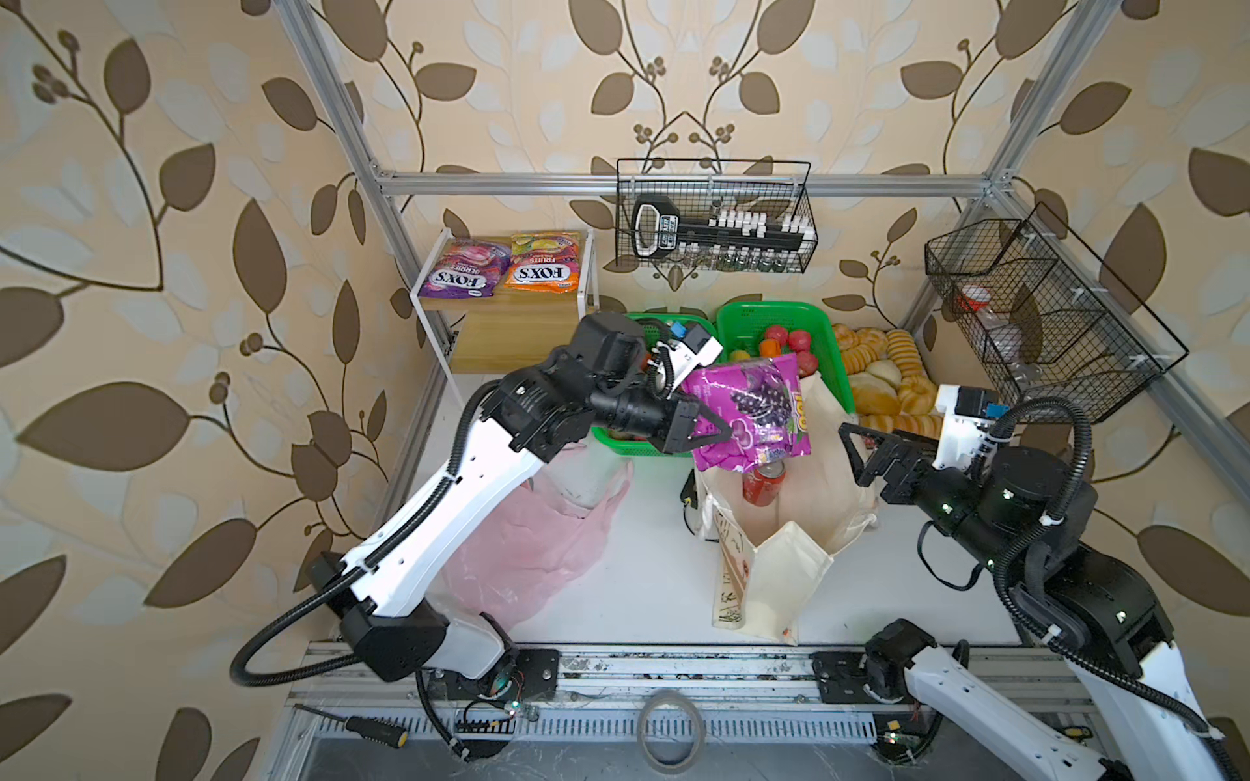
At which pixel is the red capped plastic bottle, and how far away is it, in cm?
(976, 297), 81.7 cm
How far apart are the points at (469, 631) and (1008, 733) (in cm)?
61.2
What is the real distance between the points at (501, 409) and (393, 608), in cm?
18.3
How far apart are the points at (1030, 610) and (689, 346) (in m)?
0.381
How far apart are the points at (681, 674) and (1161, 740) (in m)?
0.548
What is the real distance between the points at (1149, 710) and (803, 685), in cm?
46.3
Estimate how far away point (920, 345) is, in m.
1.182
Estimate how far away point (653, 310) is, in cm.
118.4
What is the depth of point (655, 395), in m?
0.519
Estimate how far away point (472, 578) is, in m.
0.759
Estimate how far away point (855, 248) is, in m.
1.057
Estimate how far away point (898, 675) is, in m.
0.644
